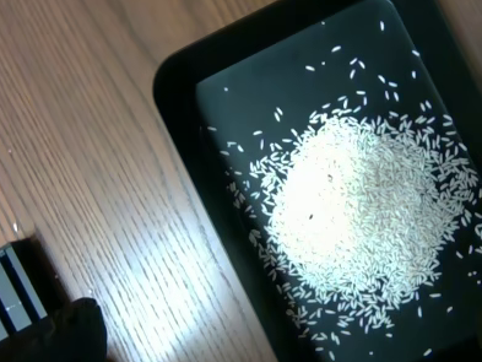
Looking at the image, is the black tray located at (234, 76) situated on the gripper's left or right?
My answer: left.
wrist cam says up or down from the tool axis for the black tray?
Direction: up.
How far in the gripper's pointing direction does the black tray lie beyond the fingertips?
21.9 centimetres ahead.
